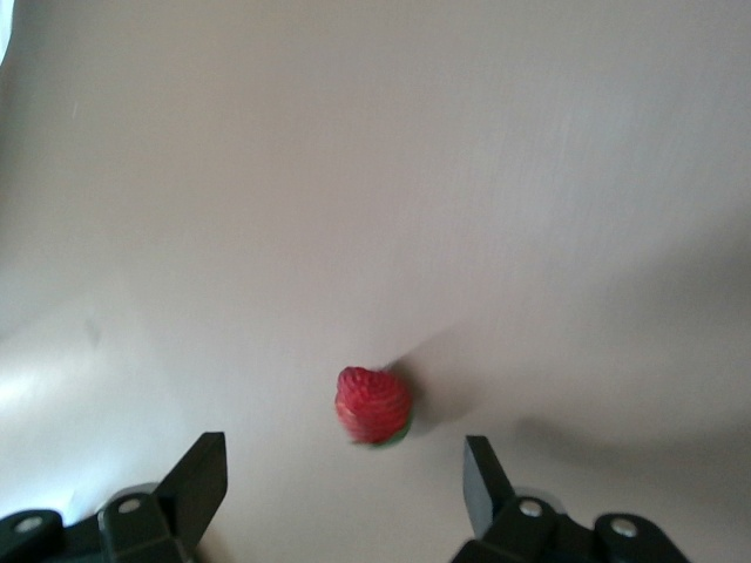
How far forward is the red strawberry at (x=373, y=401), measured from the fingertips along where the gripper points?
2.6 centimeters.
